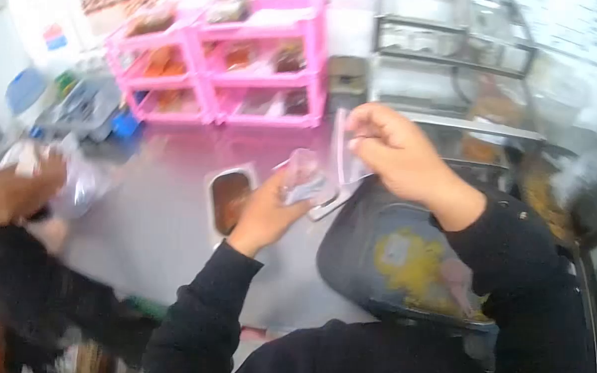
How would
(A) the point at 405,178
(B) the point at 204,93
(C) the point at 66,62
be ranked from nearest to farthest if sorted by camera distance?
(A) the point at 405,178, (B) the point at 204,93, (C) the point at 66,62

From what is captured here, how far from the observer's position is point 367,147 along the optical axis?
0.256m

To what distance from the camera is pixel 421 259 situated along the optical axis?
1.672 ft

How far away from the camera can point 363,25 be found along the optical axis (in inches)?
27.10

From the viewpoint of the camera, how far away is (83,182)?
63.2cm

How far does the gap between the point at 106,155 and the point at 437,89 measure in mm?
1122

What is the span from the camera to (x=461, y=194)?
250 mm

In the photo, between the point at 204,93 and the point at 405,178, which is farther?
the point at 204,93

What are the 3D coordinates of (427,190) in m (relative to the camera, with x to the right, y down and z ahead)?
(0.112, 0.004, 0.251)

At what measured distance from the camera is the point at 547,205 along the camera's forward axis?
22.27 inches

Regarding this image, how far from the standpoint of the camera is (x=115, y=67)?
77.2cm

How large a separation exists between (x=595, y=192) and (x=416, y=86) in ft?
1.995

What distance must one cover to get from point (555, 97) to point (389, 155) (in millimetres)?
611

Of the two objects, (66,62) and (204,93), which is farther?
(66,62)

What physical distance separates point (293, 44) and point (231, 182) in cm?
40.6

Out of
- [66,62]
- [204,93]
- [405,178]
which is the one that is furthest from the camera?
[66,62]

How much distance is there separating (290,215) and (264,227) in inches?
1.43

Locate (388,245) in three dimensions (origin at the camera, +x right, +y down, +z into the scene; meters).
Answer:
(0.162, 0.109, 0.536)

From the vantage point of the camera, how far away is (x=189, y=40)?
2.155ft

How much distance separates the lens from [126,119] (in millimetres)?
898

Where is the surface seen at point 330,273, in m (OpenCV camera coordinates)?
(0.059, 0.169, 0.578)

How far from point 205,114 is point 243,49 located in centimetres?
21.4
